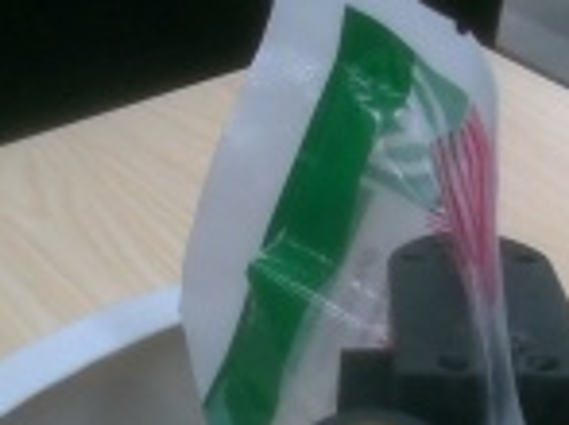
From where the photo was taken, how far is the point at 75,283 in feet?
1.378

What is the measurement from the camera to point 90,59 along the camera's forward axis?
0.693 meters

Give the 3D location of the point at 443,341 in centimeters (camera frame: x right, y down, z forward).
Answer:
(1.6, 1.3, 8.4)

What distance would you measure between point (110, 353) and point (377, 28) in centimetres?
6.9

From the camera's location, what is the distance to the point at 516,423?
76mm

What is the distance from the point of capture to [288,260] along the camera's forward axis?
0.410ft

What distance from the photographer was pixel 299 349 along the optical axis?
125mm

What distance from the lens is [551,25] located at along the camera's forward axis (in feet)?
7.494

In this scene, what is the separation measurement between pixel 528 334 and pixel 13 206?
0.418 meters

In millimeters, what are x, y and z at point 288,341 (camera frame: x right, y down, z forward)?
(1, 19, 126)

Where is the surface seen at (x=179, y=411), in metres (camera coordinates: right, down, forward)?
(-0.020, 0.039, 0.167)

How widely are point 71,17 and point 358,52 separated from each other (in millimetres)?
589

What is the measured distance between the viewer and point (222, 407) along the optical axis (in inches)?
5.31

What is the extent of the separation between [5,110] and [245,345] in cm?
58.1

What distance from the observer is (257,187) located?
12.8 cm

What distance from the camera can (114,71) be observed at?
70.9 cm

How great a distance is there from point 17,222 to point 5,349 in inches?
3.58

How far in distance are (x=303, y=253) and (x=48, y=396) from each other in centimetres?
5.0
